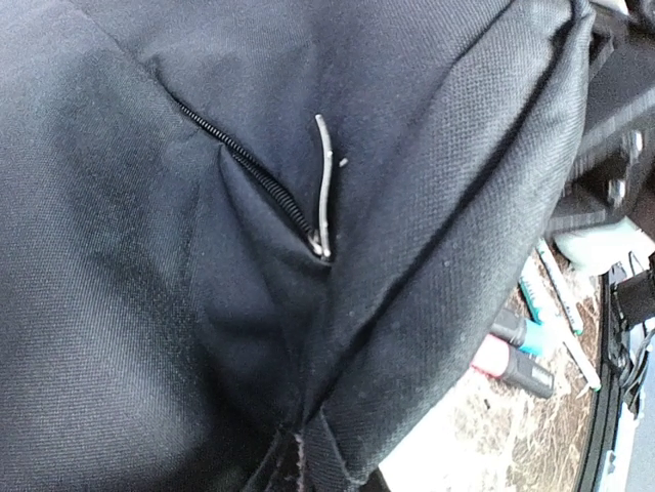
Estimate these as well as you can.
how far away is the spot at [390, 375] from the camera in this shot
5.8 centimetres
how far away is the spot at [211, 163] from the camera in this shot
11.2 centimetres
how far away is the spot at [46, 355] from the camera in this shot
6.4 centimetres
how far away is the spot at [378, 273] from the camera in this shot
6.1 centimetres
